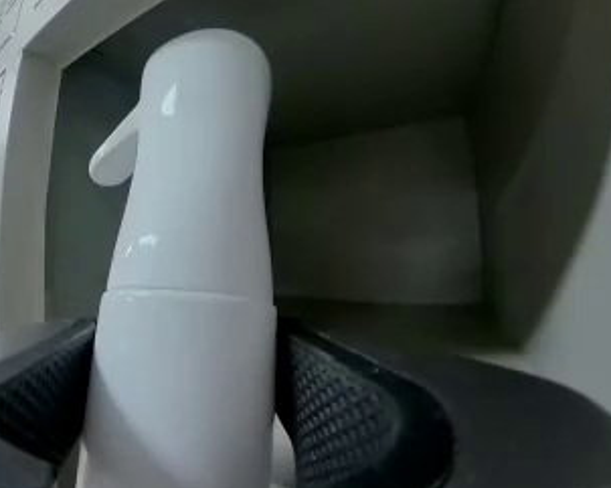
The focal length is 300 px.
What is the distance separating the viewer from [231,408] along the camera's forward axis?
0.08 m

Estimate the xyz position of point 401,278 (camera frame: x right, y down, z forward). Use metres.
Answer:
(0.127, 0.047, 0.437)

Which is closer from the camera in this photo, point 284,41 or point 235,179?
point 235,179

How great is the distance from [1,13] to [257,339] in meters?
0.32

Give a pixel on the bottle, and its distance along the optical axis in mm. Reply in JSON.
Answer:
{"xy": [185, 333], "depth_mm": 70}

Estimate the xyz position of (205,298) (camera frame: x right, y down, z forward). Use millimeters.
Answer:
(-23, 14, 72)

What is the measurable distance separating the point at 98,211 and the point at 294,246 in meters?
0.33

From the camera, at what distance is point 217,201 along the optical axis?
0.07 m

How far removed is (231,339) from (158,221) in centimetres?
3.5

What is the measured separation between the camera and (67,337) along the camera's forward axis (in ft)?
0.22

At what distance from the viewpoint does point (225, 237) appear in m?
0.07

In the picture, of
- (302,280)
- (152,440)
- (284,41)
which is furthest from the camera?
(302,280)

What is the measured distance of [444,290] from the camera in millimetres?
420

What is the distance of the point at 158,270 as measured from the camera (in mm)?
70

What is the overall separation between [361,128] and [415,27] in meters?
0.23

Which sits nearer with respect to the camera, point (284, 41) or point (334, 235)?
point (284, 41)

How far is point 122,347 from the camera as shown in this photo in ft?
0.23

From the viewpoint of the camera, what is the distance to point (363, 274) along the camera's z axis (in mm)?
455
